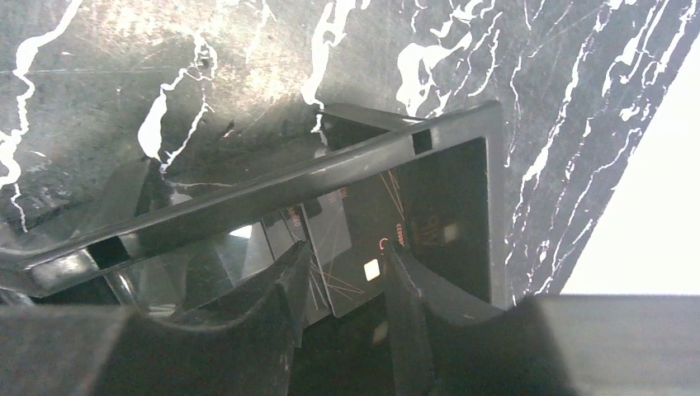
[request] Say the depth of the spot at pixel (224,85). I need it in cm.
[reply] roughly 15.4 centimetres
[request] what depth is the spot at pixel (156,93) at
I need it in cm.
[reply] roughly 14.5 centimetres
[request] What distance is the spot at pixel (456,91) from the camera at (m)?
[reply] roughly 0.207 metres
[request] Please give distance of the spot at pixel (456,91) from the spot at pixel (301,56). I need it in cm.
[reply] roughly 9.4 centimetres
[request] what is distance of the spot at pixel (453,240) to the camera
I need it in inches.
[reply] roughly 6.4 inches
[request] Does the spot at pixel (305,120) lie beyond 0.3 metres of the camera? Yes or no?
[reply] no
